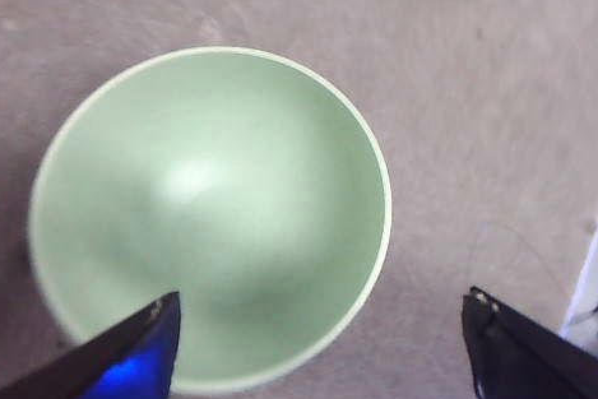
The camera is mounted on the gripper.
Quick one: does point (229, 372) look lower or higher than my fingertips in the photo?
Lower.
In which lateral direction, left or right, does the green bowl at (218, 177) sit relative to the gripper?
Left.
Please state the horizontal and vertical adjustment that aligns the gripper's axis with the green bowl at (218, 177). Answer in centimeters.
6.2 cm to the left, 4.0 cm down.
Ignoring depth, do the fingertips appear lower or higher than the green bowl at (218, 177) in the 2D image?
Lower.
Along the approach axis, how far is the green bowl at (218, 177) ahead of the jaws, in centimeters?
Around 21.0 cm.
